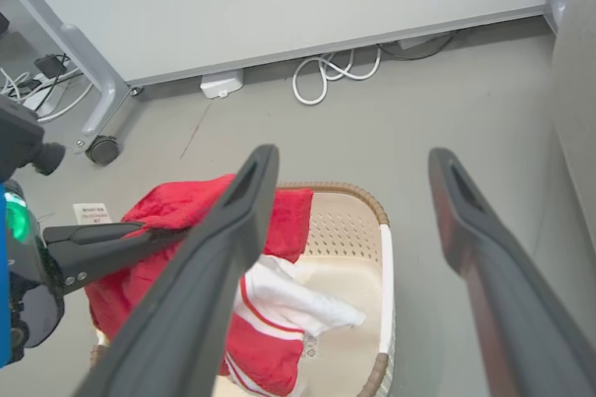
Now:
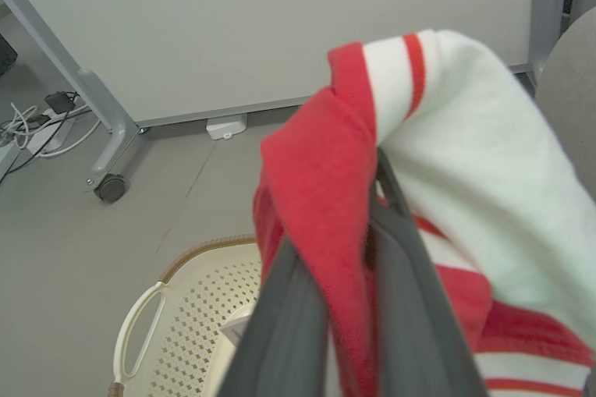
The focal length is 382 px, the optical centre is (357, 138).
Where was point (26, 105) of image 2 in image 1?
[18, 72]
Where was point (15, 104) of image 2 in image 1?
[5, 70]
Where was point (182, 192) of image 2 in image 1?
[177, 152]
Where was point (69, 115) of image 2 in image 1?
[60, 79]
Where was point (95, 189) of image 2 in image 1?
[86, 151]
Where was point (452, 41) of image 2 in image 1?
moved
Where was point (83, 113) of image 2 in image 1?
[75, 76]
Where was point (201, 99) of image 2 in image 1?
[193, 54]
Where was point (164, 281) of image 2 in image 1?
hidden
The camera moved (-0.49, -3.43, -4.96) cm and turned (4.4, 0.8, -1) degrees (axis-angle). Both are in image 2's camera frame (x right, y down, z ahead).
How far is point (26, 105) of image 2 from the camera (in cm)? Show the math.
Match in image 1: (18, 72)
Lens distortion: too large to triangulate
Depth by eye ≈ 136.4 cm
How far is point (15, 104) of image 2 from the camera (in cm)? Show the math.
Match in image 1: (5, 70)
Lens distortion: too large to triangulate
Depth by eye ≈ 140.2 cm
